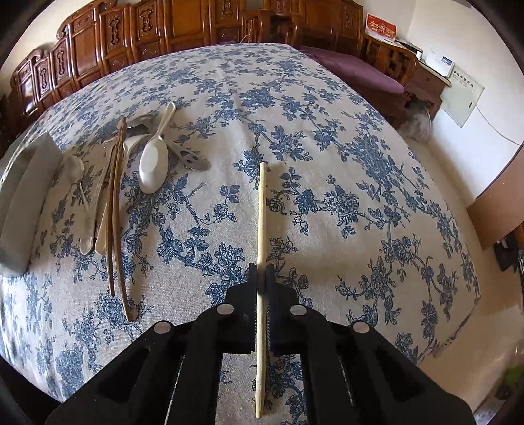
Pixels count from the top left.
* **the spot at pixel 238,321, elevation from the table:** 4.6 cm
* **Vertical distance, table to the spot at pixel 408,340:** 0.0 cm
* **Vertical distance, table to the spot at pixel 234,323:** 4.6 cm
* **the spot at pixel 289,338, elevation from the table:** 5.1 cm
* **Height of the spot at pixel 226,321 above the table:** 4.7 cm
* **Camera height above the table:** 13.0 cm
